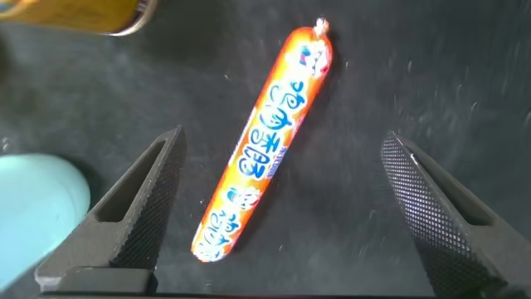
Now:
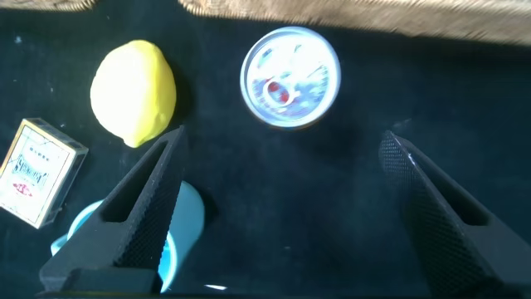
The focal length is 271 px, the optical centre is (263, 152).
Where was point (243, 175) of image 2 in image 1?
[101, 124]
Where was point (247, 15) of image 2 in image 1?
out of view
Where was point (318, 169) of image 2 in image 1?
[184, 81]
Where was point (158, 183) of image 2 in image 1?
on the gripper
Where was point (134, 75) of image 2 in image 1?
out of view
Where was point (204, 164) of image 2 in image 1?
[52, 125]
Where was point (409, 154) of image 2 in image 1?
on the gripper
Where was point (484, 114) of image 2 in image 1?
out of view
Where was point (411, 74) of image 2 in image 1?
out of view
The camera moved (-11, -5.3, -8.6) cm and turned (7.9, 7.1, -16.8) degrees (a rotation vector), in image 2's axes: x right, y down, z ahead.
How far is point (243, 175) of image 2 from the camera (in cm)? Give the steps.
Same point in image 1: (101, 124)
Lens distortion: small
Corrected for the turn = (101, 124) rotated by (-7.9, -7.1, 16.8) degrees = (66, 106)
Parallax in x = 66 - 243 = -177 px
Pixels from centre = 66 - 263 = -197 px
Depth = (focal length × move right - pixels from centre × move ahead) / parallax = (271 × (-11) - (-197) × (-8.6)) / (-177) = (-2981 - 1694.2) / (-177) = -4675.2 / (-177) = 26.4 cm
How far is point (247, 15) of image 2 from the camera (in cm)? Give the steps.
Same point in image 1: out of view, so can't triangulate
Depth by eye ≈ 23.5 cm
